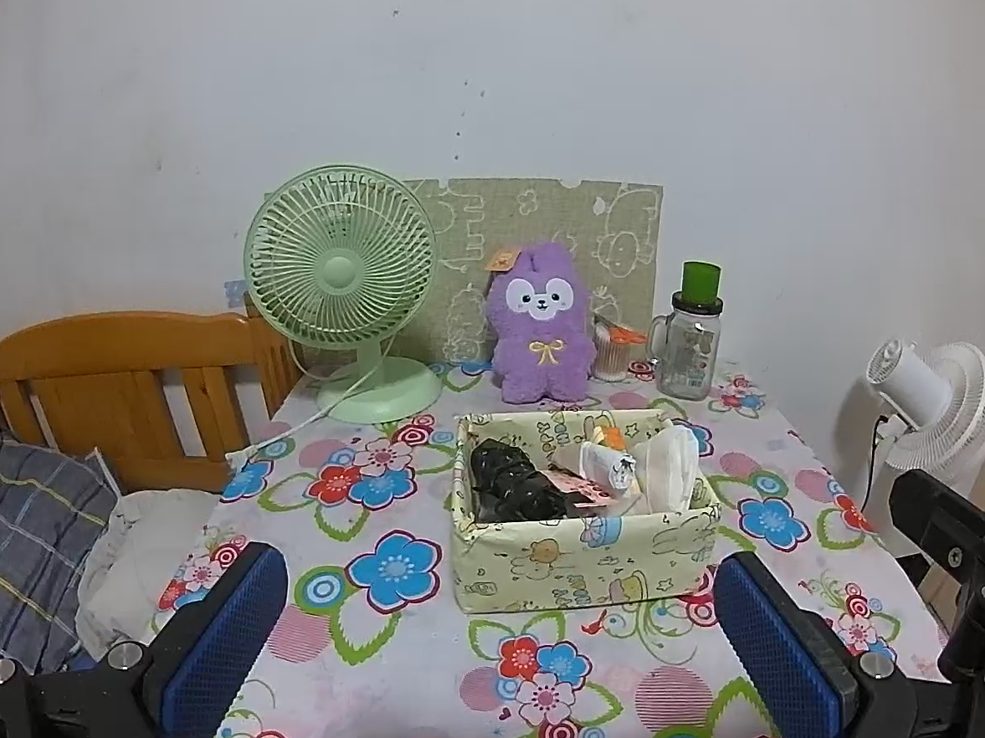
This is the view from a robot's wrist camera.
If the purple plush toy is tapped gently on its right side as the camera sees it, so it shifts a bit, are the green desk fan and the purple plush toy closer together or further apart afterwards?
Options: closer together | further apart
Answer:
closer together
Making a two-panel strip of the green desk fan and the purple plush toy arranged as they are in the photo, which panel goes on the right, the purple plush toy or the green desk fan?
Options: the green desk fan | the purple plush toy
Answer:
the purple plush toy
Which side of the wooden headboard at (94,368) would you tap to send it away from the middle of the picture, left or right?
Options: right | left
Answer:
right
